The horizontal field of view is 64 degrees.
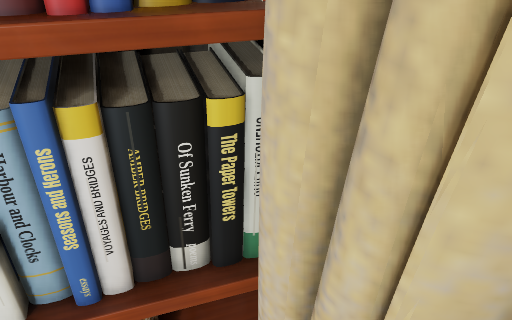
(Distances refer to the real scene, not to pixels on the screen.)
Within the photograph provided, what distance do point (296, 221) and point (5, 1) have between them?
0.738 feet

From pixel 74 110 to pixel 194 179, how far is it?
0.127m

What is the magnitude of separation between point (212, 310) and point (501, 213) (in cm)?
54.7

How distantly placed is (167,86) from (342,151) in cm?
22.8

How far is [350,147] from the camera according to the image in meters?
0.196

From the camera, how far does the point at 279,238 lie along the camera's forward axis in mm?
243

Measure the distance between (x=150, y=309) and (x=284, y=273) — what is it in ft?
0.749

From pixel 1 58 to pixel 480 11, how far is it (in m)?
0.264

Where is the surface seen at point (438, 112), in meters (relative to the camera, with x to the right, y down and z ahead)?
(0.054, -0.014, 0.122)

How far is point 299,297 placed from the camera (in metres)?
0.260

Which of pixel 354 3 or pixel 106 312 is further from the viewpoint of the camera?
pixel 106 312

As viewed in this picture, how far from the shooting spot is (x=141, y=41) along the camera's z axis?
0.912ft

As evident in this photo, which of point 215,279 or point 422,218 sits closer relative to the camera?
point 422,218

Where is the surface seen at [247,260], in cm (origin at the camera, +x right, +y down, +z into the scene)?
(-1.0, 11.5, 47.3)

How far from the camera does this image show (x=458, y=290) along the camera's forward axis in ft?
0.434

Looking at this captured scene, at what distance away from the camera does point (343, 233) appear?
0.170 metres

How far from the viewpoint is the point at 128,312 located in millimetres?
417

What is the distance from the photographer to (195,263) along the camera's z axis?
0.457 m

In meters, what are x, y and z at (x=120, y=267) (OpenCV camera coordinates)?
(-0.135, 0.107, 0.413)

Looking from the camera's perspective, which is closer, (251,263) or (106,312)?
(106,312)

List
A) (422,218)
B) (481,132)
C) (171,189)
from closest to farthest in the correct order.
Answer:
(481,132), (422,218), (171,189)

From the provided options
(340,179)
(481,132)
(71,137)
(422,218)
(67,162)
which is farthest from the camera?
(67,162)

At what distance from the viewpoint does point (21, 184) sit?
34.0cm
